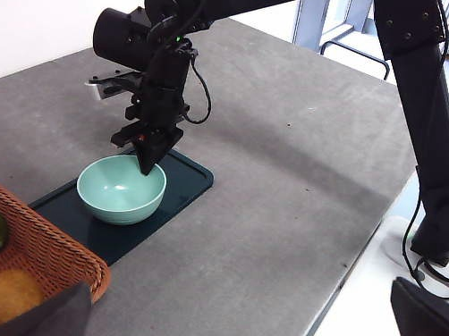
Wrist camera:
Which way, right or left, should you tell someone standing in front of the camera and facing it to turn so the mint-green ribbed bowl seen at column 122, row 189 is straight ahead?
right
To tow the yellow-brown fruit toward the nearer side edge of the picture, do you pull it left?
yes
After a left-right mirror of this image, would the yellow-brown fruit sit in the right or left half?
right
